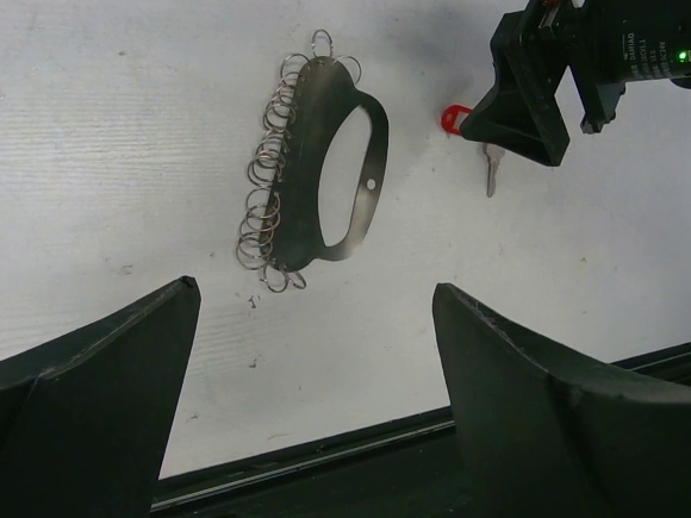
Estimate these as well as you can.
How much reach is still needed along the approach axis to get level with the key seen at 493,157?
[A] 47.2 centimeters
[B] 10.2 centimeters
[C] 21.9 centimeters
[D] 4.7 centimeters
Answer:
C
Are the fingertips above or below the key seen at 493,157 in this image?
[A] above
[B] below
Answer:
B
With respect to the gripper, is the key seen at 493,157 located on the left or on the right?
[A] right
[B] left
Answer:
A
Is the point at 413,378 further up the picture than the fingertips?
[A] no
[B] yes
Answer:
A
